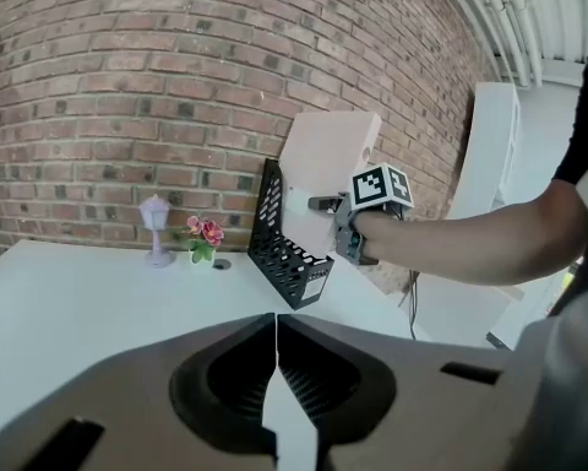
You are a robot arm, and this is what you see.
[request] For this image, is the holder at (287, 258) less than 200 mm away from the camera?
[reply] no
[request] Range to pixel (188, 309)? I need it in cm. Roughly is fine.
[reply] 34 cm
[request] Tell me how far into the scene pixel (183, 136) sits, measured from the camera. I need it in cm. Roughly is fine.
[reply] 38 cm
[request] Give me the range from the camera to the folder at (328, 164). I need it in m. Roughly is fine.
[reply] 0.38 m
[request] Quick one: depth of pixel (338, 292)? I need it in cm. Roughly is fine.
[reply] 53 cm
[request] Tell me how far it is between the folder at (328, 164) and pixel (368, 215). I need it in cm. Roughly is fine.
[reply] 16 cm
